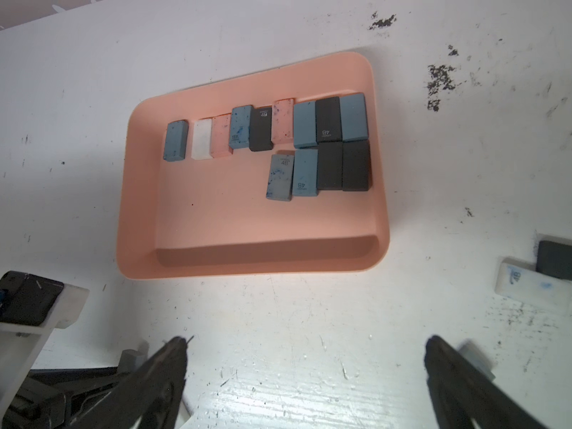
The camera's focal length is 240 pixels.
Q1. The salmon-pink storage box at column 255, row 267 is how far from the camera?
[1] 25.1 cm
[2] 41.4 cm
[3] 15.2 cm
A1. 1

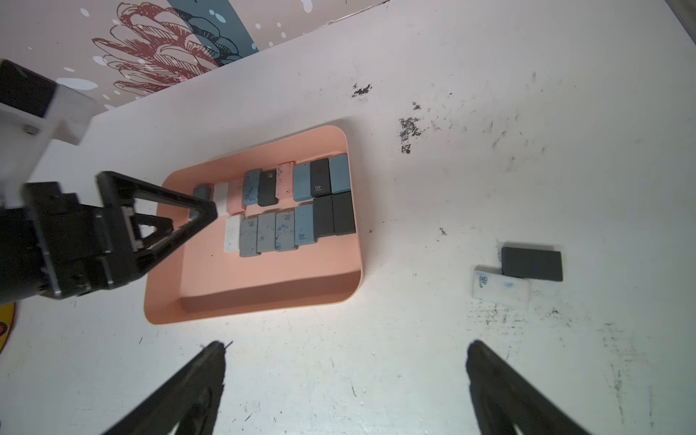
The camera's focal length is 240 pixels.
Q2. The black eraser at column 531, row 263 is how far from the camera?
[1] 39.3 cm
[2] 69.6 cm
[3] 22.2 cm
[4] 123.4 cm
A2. 3

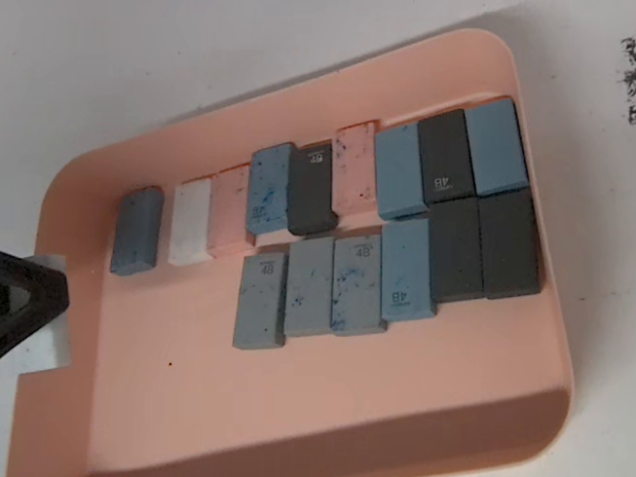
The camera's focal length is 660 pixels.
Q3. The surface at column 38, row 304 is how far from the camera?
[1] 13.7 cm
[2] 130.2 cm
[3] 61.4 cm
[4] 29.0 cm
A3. 4

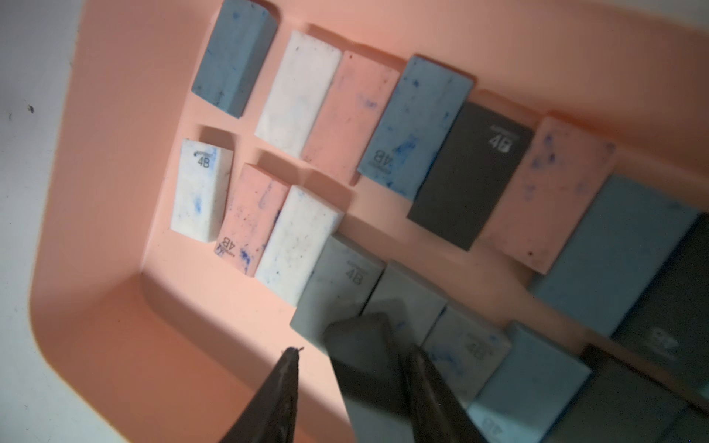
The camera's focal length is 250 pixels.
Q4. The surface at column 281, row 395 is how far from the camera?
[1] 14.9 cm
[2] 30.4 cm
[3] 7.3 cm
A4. 3

